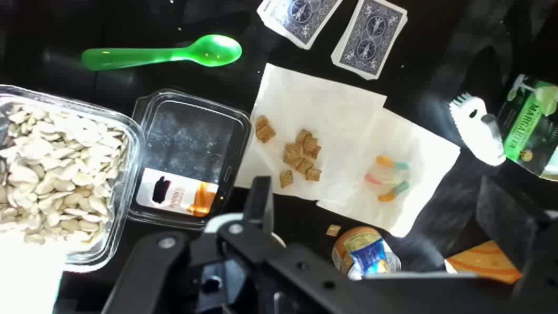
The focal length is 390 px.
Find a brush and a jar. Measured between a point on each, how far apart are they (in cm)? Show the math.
Brush: at (477, 130), depth ≈ 53.3 cm
Jar: at (358, 250), depth ≈ 52.9 cm
Gap across the image ≈ 23.3 cm
Depth gap = 53.3 − 52.9 = 0.4 cm
Total distance = √(gap across the image² + depth gap²) = √(23.3² + 0.4²) = 23.3 cm
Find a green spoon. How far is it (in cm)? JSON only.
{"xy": [161, 56], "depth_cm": 41.0}
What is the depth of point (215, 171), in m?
0.485
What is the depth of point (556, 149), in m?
0.495
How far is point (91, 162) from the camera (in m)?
0.402
